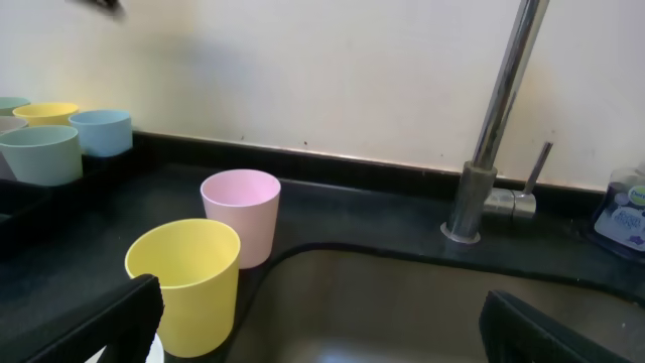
<question>Determine the vector, in m, from the camera's origin to the soap bottle, with components along x right, y down, z forward.</question>
<answer>(0.331, 0.035, 0.364)</answer>
<question>With the camera at the origin and axes x right, y down, z forward, what are the coordinates of the faucet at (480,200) in m?</question>
<answer>(0.169, 0.016, 0.353)</answer>
